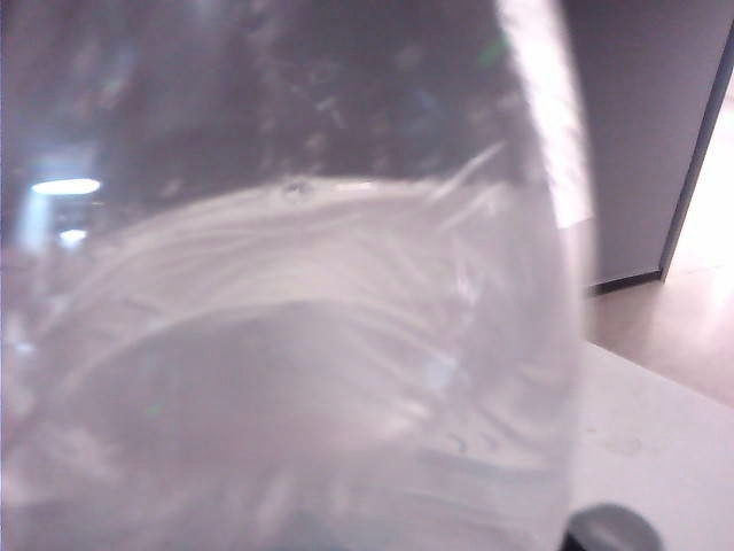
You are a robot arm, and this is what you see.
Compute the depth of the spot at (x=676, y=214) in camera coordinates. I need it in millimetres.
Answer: 2429 millimetres
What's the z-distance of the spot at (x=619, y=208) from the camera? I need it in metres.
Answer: 2.17 metres
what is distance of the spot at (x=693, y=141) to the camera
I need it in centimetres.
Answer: 224 centimetres
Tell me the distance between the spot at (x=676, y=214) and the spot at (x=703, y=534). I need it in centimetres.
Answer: 256 centimetres
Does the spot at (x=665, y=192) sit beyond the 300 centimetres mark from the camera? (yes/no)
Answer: No
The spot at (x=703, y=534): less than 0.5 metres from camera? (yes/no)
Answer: Yes
